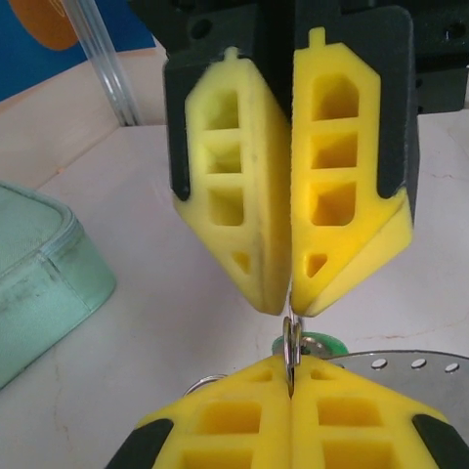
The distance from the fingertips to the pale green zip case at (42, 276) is twelve inches.
